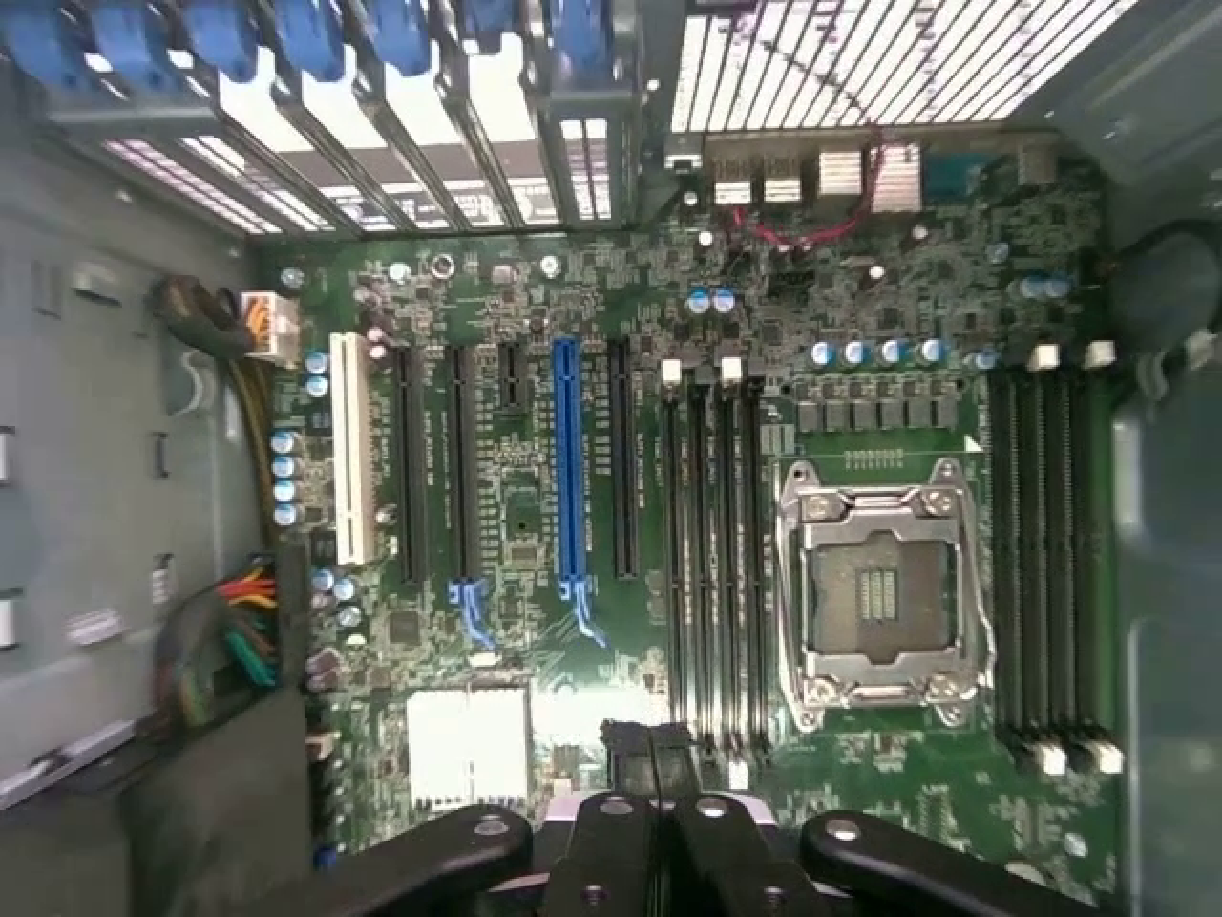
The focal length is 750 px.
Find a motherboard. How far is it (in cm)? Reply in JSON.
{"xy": [718, 478], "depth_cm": 28.7}
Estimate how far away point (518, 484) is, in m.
0.290
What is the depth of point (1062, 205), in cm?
28.5
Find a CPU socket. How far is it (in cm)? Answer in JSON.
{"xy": [884, 625], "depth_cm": 28.6}
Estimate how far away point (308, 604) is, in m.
0.286
